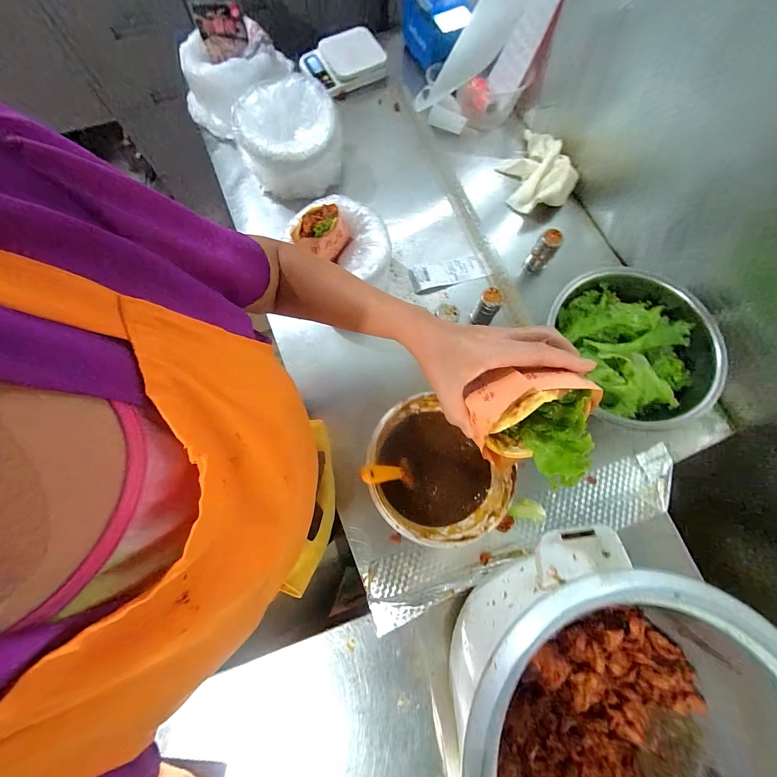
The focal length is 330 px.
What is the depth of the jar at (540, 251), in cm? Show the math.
Endpoints: (557, 229), (528, 274)
Real size ~ 10.1 cm
Apparent size = sqrt((557 - 528)**2 + (274 - 229)**2) = 54 px
Distance = focal length * real size / apparent size = 330 * 10.1 / 54 = 61.7 cm
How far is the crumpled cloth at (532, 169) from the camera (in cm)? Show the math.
Endpoints: (527, 129), (527, 215)
Real size ~ 18.2 cm
Apparent size = 215 - 129 = 86 px
Distance = focal length * real size / apparent size = 330 * 18.2 / 86 = 69.8 cm
